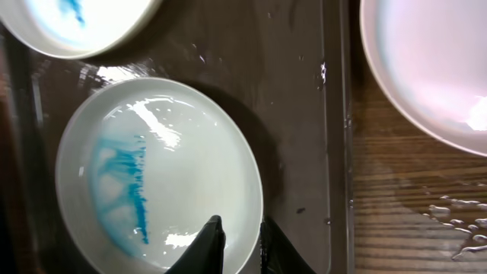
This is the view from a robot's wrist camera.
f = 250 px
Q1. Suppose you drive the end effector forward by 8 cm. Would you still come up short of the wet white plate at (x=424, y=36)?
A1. Yes.

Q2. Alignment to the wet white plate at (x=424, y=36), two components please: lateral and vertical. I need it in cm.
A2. Right by 11.8 cm, then up by 6.4 cm.

